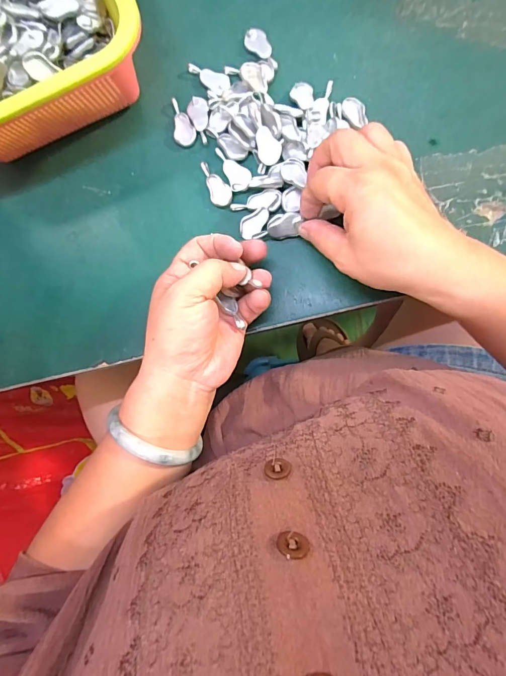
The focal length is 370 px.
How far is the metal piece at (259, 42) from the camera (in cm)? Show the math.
Edges: (259, 29), (260, 59)
Physical size ≈ 2.5 cm
Size in pixels = sqrt((260 - 259)^2 + (59 - 29)^2) = 30 px
Depth = focal length * physical size / size in pixels = 370 * 2.5 / 30 = 30.8 cm
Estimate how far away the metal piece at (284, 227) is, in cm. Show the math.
Edges: (267, 225), (299, 225)
Physical size ≈ 2.6 cm
Size in pixels = 299 - 267 = 32 px
Depth = focal length * physical size / size in pixels = 370 * 2.6 / 32 = 30.1 cm
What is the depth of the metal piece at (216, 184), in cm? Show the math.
Edges: (206, 163), (219, 207)
Physical size ≈ 3.8 cm
Size in pixels = sqrt((219 - 206)^2 + (207 - 163)^2) = 46 px
Depth = focal length * physical size / size in pixels = 370 * 3.8 / 46 = 30.6 cm
